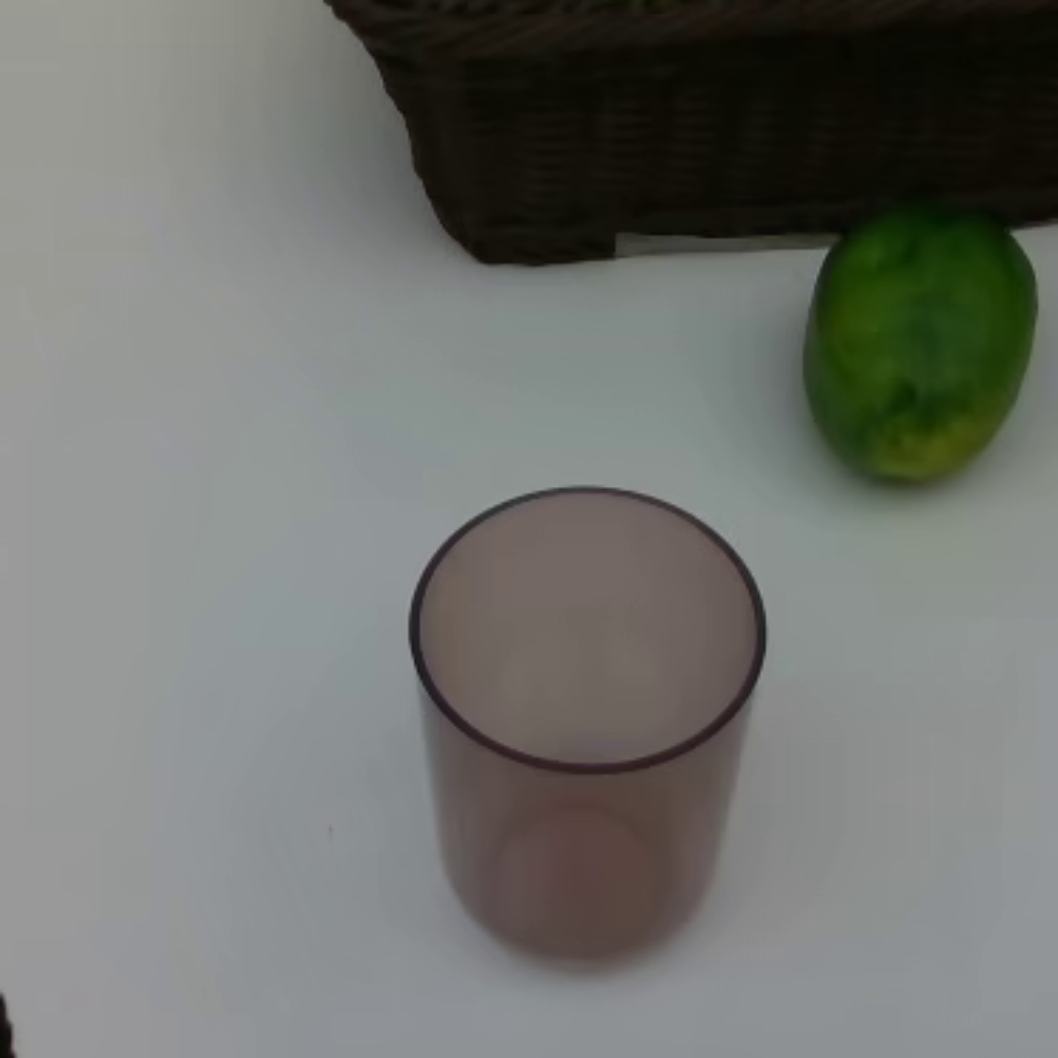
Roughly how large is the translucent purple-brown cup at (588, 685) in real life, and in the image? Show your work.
Physical span ~ 10.8 cm
Edge pixels: (588, 489), (588, 957)
Span in pixels = 957 - 489 = 468 px
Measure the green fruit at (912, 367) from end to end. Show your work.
Physical span ~ 7.2 cm
Edge pixels: (891, 476), (944, 212)
Span in pixels = sqrt((944 - 891)**2 + (476 - 212)**2) = 269 px
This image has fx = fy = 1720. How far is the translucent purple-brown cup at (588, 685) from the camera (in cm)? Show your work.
Distance from the camera = focal length * physical span / span in pixels = 1720 * 10.8 / 468 = 39.7 cm
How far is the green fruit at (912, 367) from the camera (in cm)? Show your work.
Distance from the camera = focal length * physical span / span in pixels = 1720 * 7.2 / 269 = 46.0 cm
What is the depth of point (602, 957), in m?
0.40
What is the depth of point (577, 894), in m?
0.37
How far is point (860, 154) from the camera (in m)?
0.52
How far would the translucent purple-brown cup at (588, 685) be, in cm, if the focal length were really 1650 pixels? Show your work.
Distance from the camera = focal length * physical span / span in pixels = 1650 * 10.8 / 468 = 38.1 cm
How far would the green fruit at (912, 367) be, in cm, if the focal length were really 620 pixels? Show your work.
Distance from the camera = focal length * physical span / span in pixels = 620 * 7.2 / 269 = 16.6 cm
